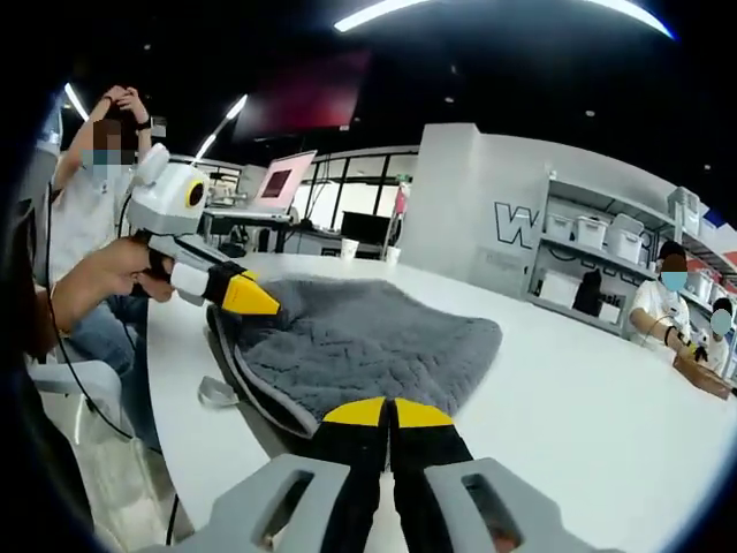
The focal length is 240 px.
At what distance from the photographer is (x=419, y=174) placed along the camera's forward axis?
2.799 meters

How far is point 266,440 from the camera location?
11.6 centimetres

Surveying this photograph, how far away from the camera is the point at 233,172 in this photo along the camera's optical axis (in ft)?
15.558

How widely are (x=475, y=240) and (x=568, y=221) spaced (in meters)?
1.123

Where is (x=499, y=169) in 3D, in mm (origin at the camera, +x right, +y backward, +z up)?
(1421, -2422, 1418)

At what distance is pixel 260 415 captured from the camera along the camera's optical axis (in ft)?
0.445

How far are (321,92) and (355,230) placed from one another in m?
3.066

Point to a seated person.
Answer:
(92,196)

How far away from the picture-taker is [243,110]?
0.725 metres

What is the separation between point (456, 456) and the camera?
0.060 m

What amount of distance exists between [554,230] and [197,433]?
8.103ft

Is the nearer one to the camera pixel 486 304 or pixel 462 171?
pixel 486 304

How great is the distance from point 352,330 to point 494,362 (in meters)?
0.203

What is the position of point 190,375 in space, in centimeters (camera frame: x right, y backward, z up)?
(-15.1, -14.2, -6.9)

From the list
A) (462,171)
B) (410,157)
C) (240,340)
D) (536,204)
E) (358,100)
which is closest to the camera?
(240,340)

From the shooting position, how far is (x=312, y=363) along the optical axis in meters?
0.171

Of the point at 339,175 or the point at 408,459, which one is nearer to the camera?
the point at 408,459

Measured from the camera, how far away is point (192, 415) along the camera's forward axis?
0.354 feet
